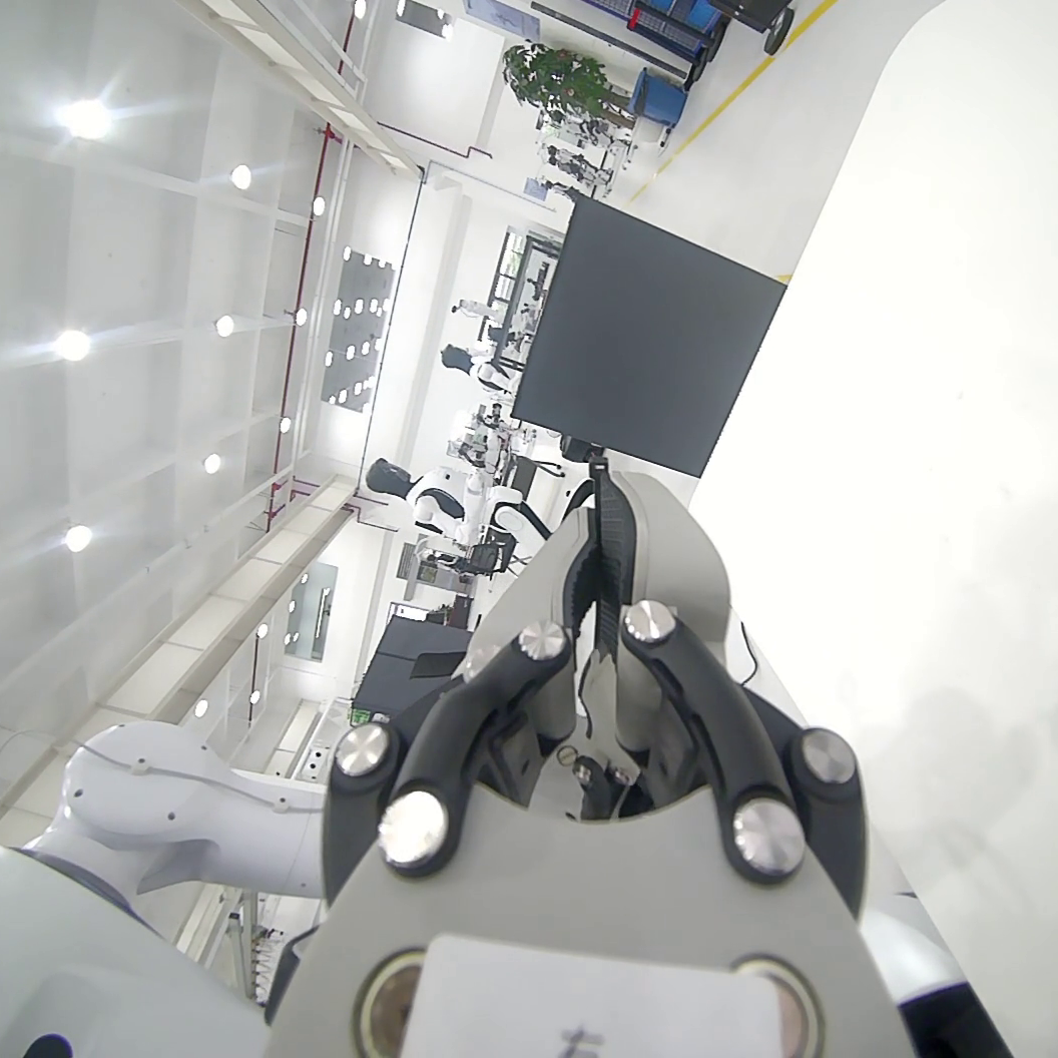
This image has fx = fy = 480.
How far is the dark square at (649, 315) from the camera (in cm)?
149.8
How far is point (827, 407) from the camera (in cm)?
42.4
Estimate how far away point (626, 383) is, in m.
1.619
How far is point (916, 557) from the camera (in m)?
0.302
